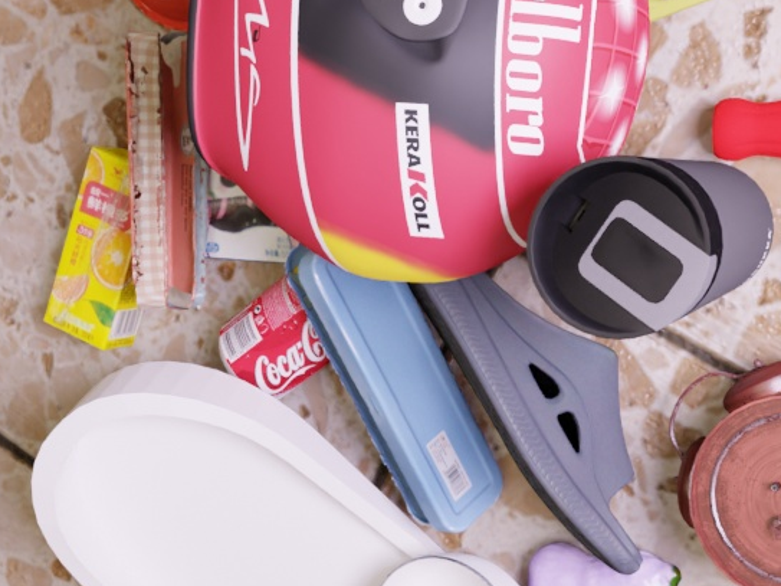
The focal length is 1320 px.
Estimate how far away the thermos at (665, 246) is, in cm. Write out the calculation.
Opposite edges: (527, 243), (771, 243)
Real span across the line of sight ≈ 12.8 cm
Span in pixels = 771 − 527 = 244 px
Distance from the camera = focal length × real span / span in pixels = 1320 × 12.8 / 244 = 69.2 cm
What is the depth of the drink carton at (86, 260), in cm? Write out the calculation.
Opposite edges: (125, 150), (75, 338)
Real span across the line of sight ≈ 13.8 cm
Span in pixels = √((125 − 75)² + (338 − 150)²) = 195 px
Distance from the camera = focal length × real span / span in pixels = 1320 × 13.8 / 195 = 93.4 cm
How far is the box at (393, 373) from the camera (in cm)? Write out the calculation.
Opposite edges: (308, 250), (453, 532)
Real span across the line of sight ≈ 20.2 cm
Span in pixels = √((453 − 308)² + (532 − 250)²) = 317 px
Distance from the camera = focal length × real span / span in pixels = 1320 × 20.2 / 317 = 84.1 cm
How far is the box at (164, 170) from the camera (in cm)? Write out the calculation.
Opposite edges: (159, 35), (171, 308)
Real span across the line of sight ≈ 18.3 cm
Span in pixels = √((171 − 159)² + (308 − 35)²) = 273 px
Distance from the camera = focal length × real span / span in pixels = 1320 × 18.3 / 273 = 88.5 cm
